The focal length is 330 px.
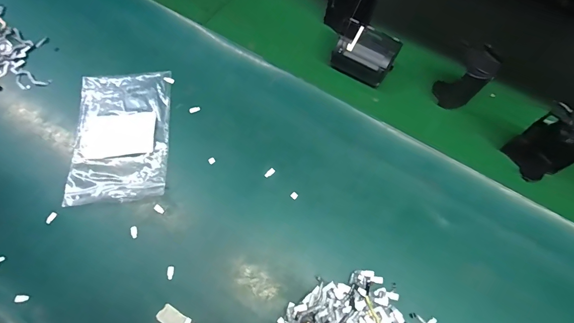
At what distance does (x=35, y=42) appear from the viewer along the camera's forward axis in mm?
414

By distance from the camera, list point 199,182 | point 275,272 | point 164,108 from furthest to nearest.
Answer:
1. point 164,108
2. point 199,182
3. point 275,272

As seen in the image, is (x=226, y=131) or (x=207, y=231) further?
(x=226, y=131)

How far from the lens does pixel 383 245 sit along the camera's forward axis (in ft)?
1.026

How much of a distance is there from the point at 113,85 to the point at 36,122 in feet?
0.298

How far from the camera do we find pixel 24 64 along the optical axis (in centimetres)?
39.9

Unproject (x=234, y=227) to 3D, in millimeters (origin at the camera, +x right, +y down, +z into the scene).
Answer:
(-51, 64, 325)

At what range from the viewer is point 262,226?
0.326m

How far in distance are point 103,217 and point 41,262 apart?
0.065 meters

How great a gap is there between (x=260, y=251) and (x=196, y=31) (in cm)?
27.2

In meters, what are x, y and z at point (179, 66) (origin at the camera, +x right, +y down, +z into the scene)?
(-0.128, -0.114, 0.399)

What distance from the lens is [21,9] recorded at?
1.461 ft

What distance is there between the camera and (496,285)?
30.1 cm

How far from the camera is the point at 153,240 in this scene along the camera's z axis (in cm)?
32.0

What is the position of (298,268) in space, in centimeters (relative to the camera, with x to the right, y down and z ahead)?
(1.0, 9.8, 30.6)

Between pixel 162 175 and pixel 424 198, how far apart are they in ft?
0.853

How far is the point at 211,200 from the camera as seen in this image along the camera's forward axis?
334 mm

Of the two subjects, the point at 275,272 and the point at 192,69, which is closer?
the point at 275,272

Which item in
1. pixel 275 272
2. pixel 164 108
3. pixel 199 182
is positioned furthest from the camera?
pixel 164 108

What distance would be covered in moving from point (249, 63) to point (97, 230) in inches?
9.38

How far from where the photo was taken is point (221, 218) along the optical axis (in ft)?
1.075

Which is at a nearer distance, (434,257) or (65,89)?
(434,257)

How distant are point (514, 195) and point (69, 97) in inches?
18.97
